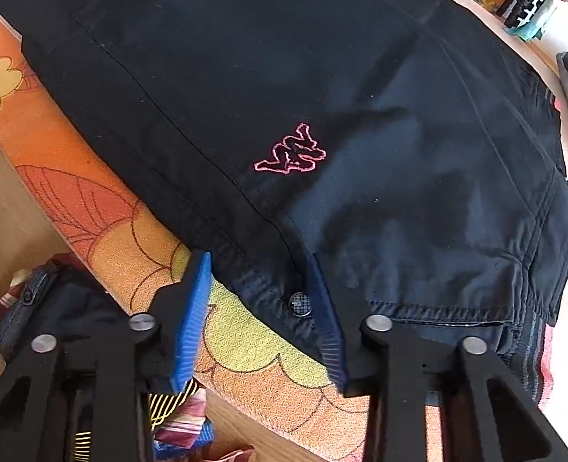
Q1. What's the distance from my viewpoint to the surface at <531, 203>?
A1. 17.6 centimetres

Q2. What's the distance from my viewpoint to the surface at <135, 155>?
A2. 13.6 centimetres

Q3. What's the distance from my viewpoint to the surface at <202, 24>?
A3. 16.7 centimetres

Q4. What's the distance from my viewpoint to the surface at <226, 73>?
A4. 16.2 centimetres

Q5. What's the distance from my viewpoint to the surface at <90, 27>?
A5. 15.4 centimetres

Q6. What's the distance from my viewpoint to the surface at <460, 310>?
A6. 14.2 centimetres

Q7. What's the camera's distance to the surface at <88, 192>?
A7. 12.8 centimetres

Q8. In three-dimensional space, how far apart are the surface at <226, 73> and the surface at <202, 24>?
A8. 4.2 centimetres

